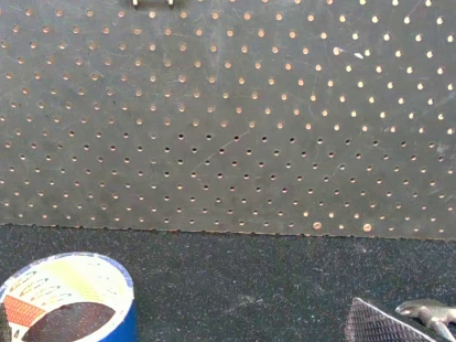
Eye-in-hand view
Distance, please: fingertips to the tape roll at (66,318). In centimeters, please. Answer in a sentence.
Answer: The separation between the fingertips and the tape roll at (66,318) measures 21.7 cm.
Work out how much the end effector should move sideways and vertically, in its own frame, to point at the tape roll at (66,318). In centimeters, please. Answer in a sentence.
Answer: Aligning the claw with the tape roll at (66,318) in gripper coordinates takes 9.1 cm to the left and 14.7 cm down.
